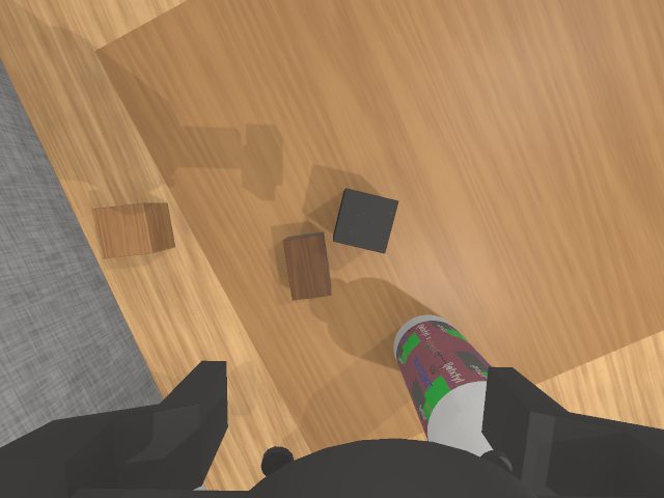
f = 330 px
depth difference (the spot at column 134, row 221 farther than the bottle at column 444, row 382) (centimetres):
5.3
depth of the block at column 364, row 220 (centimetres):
23.6
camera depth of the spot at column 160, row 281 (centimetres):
30.1
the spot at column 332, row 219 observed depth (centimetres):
29.1
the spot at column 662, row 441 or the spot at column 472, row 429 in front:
spot at column 662, row 441
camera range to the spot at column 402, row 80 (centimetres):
27.5
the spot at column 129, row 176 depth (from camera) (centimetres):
28.8
